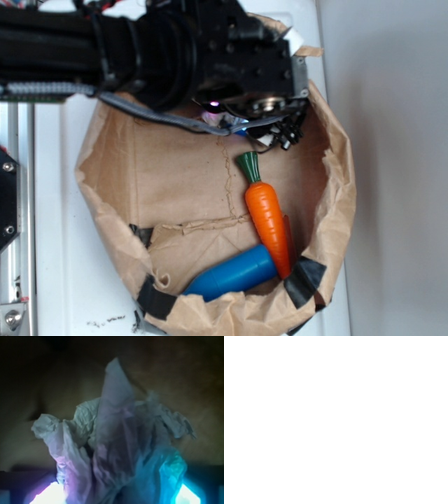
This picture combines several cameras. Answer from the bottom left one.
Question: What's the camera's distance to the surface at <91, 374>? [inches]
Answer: 3.0 in.

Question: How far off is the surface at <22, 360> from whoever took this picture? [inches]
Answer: 2.7 in.

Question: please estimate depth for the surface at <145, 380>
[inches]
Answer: 3.0 in.

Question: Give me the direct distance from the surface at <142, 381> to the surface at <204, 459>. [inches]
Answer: 2.1 in.

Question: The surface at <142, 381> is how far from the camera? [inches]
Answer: 3.0 in.

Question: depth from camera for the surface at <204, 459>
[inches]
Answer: 3.2 in.

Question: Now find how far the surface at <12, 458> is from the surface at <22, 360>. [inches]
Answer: 1.9 in.

